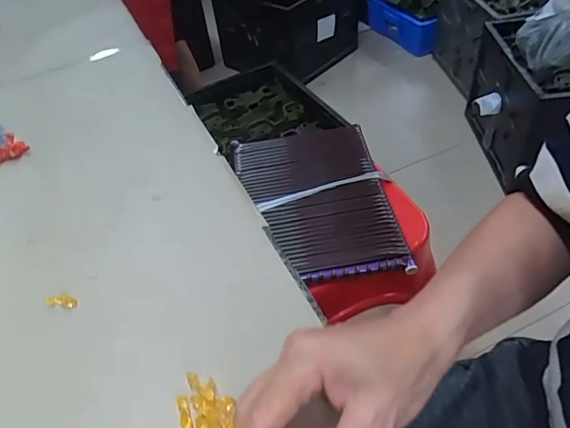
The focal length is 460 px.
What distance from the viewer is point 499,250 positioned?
328 millimetres

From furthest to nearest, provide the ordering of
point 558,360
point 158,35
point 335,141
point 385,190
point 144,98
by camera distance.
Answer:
point 158,35, point 335,141, point 385,190, point 144,98, point 558,360

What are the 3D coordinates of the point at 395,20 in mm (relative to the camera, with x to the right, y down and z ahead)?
(434, -764, 1833)

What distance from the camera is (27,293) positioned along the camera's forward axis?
0.374 meters

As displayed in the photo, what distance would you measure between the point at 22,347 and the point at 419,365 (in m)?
0.288

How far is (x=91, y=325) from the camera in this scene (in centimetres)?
37.4

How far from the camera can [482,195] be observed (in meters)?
1.421

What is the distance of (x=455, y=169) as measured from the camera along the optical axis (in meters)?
1.426

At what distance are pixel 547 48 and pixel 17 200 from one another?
1226mm

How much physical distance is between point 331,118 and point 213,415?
0.966m

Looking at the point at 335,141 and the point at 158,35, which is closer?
the point at 335,141

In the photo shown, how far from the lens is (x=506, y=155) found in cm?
132.6

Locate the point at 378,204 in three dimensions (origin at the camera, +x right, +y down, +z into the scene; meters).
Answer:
(0.139, -0.014, 0.690)

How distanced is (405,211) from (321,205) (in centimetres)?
12.5

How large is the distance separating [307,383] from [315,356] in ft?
0.044

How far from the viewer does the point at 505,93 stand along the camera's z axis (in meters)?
1.266

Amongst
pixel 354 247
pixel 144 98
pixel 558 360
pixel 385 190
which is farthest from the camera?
pixel 385 190

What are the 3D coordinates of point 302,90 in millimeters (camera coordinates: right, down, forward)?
(45, -326, 1214)

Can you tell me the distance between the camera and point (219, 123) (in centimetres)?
120.6

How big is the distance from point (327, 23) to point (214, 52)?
1.550ft

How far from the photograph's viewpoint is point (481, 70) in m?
1.378

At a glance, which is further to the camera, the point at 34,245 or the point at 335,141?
the point at 335,141

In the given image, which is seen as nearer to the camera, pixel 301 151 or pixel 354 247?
pixel 354 247
